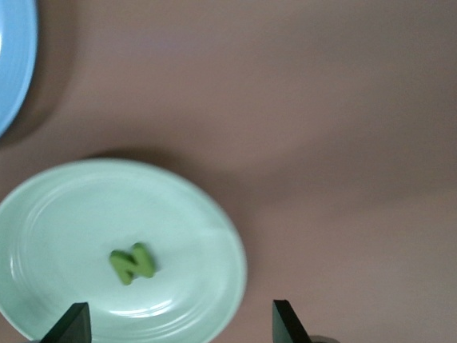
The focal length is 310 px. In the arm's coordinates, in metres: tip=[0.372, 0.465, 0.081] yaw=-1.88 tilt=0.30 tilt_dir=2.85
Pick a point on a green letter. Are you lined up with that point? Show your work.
Green letter: pixel (132, 263)
Spot straight below the gripper: (186, 231)
Offset right in the picture: about -0.041 m
Offset up in the picture: about -0.020 m
Picture right, in the arm's axes = (cos(yaw), sin(yaw)) = (cos(-1.88), sin(-1.88)) = (-0.304, -0.953)
Picture up, in the arm's axes = (-sin(yaw), cos(yaw)) = (0.953, -0.304)
Move = offset right * picture right + offset up * picture up = -0.041 * (-0.304, -0.953) + (-0.020) * (0.953, -0.304) = (-0.007, 0.045) m
New position = tip + move = (0.372, 0.465) + (-0.007, 0.045) = (0.365, 0.510) m
Distance to move = sqrt((-0.007)^2 + 0.045^2) = 0.046 m
Lined up (within 0.02 m)? 0.046 >= 0.02, so no
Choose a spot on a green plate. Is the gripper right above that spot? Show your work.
Green plate: pixel (41, 232)
Spot straight below the gripper: (186, 231)
Offset right in the picture: about -0.106 m
Offset up in the picture: about 0.004 m
Picture right, in the arm's axes = (cos(yaw), sin(yaw)) = (cos(-1.88), sin(-1.88)) = (-0.304, -0.953)
Picture up, in the arm's axes = (-sin(yaw), cos(yaw)) = (0.953, -0.304)
Move = offset right * picture right + offset up * picture up = -0.106 * (-0.304, -0.953) + 0.004 * (0.953, -0.304) = (0.036, 0.100) m
New position = tip + move = (0.372, 0.465) + (0.036, 0.100) = (0.408, 0.565) m
Distance to move = sqrt(0.036^2 + 0.100^2) = 0.106 m
Lined up (within 0.02 m)? 0.106 >= 0.02, so no
